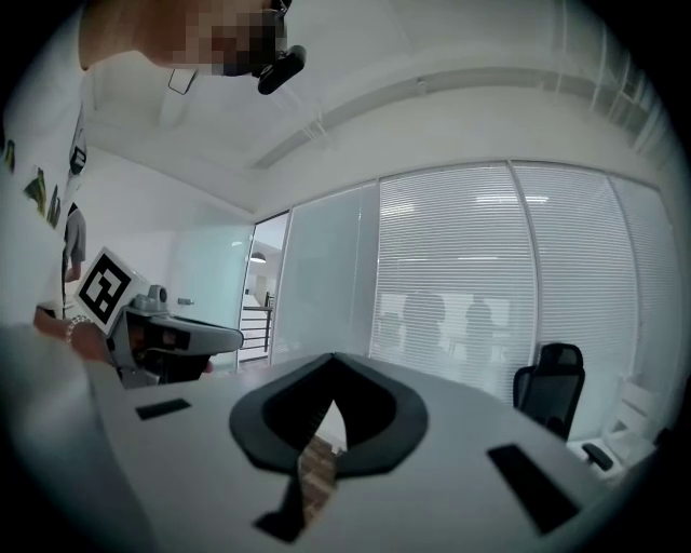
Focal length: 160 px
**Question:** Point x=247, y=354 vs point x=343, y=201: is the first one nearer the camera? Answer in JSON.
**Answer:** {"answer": false}

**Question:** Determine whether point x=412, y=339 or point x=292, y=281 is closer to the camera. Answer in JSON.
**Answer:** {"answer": "point x=412, y=339"}

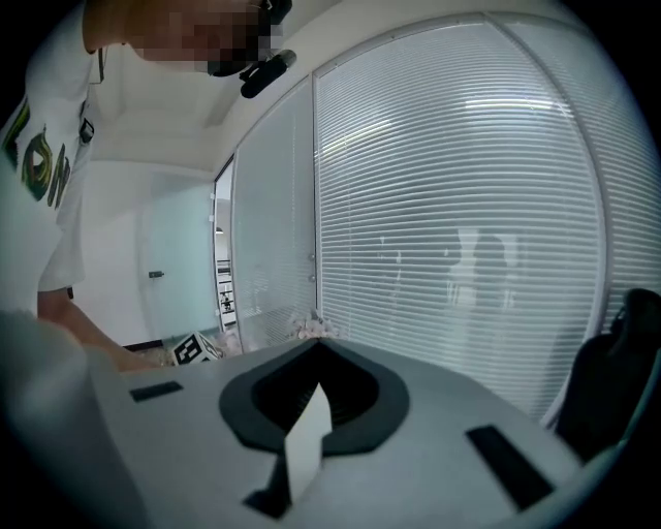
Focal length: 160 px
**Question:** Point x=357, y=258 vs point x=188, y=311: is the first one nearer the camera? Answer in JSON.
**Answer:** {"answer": true}

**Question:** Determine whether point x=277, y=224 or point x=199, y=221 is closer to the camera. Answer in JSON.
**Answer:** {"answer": "point x=277, y=224"}

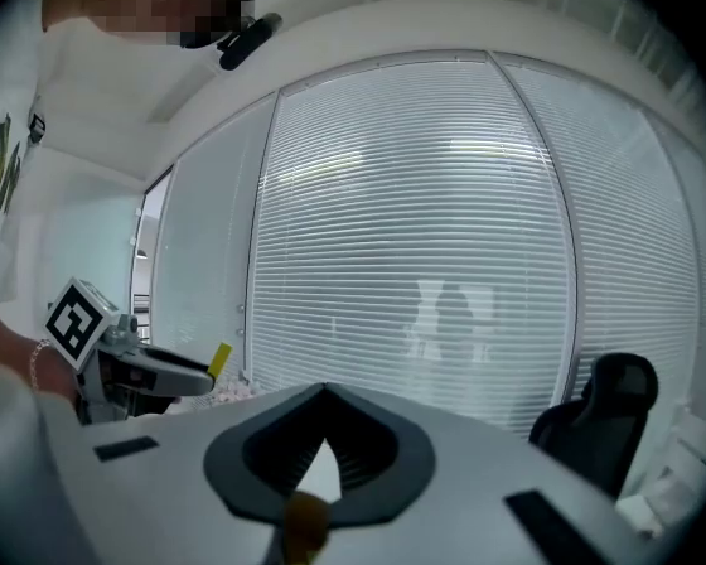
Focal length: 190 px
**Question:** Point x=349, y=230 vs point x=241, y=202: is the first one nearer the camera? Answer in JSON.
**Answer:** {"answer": true}

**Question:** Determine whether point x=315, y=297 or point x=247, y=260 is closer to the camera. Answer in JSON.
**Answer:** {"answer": "point x=315, y=297"}

